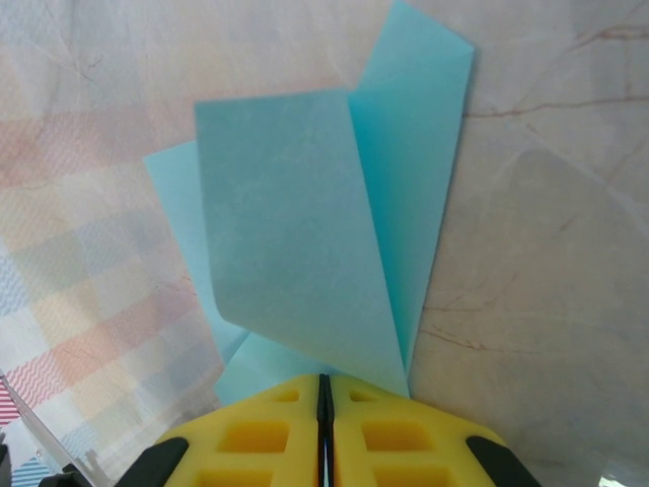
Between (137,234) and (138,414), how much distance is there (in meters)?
0.13

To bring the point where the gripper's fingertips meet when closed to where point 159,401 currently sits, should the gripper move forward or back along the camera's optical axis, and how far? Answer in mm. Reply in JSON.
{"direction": "forward", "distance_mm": 83}

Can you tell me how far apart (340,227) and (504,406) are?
0.134 feet

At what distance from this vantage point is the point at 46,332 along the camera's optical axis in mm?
265

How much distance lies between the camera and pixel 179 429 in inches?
2.60

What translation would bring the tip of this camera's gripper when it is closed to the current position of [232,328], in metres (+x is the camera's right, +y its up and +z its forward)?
(-0.025, 0.012, 0.017)

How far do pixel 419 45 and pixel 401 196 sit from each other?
21mm

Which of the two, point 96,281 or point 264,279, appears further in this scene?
point 96,281

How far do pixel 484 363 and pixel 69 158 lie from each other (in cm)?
13.8

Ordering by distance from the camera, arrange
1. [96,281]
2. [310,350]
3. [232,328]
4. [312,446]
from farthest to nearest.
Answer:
[96,281]
[232,328]
[310,350]
[312,446]

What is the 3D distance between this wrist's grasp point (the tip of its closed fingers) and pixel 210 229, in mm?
47

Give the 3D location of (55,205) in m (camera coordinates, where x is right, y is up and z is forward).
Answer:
(-0.106, 0.016, 0.159)

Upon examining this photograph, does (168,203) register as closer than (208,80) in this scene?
No

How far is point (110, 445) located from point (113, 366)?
5.19 inches

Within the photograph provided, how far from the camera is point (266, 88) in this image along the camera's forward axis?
0.231 ft

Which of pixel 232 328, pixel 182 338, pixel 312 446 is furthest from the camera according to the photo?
pixel 182 338

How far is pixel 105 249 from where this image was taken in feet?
0.47

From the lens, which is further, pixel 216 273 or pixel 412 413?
pixel 216 273

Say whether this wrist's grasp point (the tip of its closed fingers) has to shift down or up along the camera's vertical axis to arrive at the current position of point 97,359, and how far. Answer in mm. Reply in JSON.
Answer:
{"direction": "down", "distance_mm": 26}

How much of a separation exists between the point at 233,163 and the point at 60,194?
0.350ft

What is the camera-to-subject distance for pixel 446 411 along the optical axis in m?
0.07

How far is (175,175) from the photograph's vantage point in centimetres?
9.4

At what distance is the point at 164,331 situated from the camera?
0.14m

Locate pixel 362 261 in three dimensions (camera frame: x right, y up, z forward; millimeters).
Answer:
(7, -3, 68)

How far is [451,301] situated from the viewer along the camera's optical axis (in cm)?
6.5

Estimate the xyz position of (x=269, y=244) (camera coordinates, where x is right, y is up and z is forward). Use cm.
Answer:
(-1.0, 0.0, 8.2)

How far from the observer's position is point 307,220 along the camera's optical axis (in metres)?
0.07
